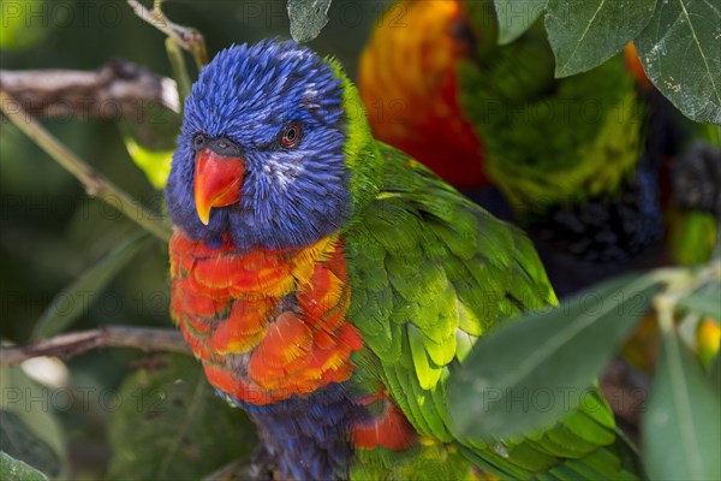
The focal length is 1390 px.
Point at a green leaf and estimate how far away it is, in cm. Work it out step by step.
Pixel: (544, 360)
Opposite edges: (456, 425), (655, 280)
Apparent size = sqrt((655 - 456)^2 + (425 - 280)^2) = 246 px
True size ≈ 6.3 cm
Depth = focal length * true size / apparent size = 1390 * 6.3 / 246 = 35.6 cm
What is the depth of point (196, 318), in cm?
49.8
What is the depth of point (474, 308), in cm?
48.9
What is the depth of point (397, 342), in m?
0.482
